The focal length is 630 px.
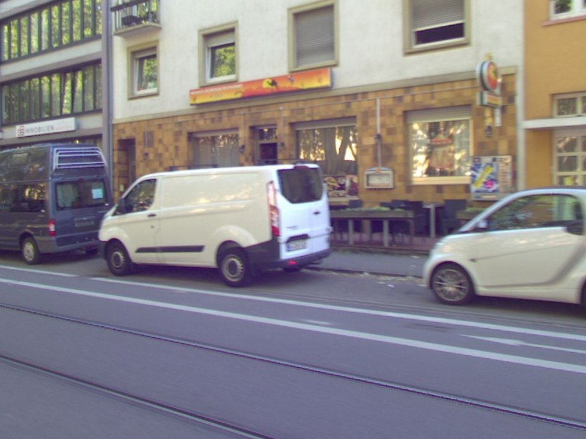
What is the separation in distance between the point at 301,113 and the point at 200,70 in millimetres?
4345

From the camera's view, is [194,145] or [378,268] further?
[194,145]

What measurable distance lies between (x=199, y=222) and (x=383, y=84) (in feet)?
25.9

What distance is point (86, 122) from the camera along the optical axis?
23936mm

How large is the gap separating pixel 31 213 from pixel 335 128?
8.69m

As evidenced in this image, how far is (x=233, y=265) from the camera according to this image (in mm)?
10477

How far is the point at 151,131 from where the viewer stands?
71.2ft

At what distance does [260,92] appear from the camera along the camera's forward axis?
61.3 feet

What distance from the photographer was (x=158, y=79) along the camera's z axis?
24892 millimetres

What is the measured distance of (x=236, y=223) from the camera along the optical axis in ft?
34.0

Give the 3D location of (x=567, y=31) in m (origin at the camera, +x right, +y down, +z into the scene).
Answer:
(5.88, -3.97, 14.26)

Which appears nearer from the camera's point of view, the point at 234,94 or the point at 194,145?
the point at 234,94

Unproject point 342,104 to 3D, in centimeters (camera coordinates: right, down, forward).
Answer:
(130, -308, 1740)

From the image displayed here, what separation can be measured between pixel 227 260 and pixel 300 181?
207 centimetres

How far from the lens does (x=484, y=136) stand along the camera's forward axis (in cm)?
1537

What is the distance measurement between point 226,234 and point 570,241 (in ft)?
16.6

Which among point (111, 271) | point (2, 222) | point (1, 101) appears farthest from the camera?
point (1, 101)

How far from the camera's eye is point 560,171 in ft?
48.5

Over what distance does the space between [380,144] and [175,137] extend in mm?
7538

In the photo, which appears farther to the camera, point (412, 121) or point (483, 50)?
point (412, 121)

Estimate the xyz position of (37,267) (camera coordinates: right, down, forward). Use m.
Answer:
(-5.57, 1.03, 13.23)

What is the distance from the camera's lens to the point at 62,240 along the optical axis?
13.6 m

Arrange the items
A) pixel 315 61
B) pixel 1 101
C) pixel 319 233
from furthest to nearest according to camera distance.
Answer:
pixel 1 101, pixel 315 61, pixel 319 233
